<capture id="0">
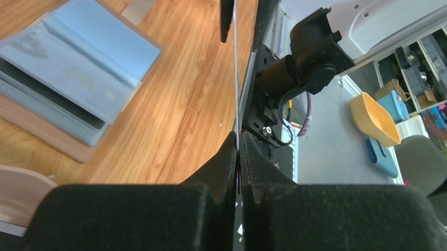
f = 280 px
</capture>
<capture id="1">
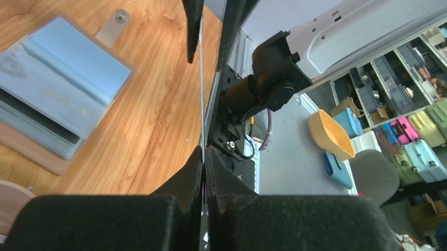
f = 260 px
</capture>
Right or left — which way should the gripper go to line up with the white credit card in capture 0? left
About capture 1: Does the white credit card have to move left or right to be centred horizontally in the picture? right
